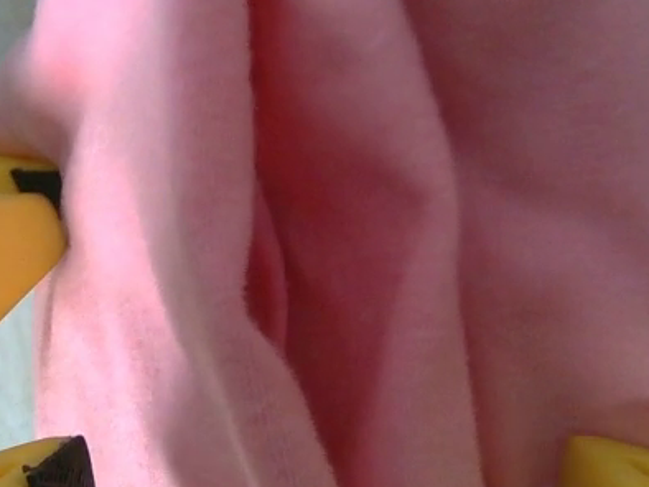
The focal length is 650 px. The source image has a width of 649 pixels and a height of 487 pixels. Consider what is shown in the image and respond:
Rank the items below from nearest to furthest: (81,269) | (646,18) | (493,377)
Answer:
1. (646,18)
2. (493,377)
3. (81,269)

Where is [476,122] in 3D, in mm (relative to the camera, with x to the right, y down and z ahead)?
(23, -18, 97)

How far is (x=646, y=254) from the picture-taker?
0.084m

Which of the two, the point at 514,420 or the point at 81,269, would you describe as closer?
the point at 514,420

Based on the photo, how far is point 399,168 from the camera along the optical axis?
0.094m

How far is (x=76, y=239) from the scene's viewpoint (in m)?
0.146

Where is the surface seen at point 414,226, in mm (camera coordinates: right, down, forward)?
(13, -3, 94)

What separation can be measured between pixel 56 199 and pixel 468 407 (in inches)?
4.96

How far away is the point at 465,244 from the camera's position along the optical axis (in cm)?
10.0

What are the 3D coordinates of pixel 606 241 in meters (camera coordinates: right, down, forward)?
(0.038, 0.000, 0.087)

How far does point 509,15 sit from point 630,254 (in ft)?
0.121

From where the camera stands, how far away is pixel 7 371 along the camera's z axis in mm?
291

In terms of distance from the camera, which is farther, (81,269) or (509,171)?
(81,269)

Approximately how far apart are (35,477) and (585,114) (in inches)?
3.30

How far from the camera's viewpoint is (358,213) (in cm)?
10.0

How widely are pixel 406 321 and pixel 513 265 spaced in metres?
0.018

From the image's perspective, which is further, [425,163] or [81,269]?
[81,269]

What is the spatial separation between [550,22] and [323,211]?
0.043 metres

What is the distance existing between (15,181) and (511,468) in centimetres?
14.1

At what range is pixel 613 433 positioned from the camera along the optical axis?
0.091m

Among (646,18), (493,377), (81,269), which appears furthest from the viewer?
(81,269)

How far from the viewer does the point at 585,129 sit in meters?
0.087

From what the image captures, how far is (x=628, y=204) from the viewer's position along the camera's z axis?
0.084 m
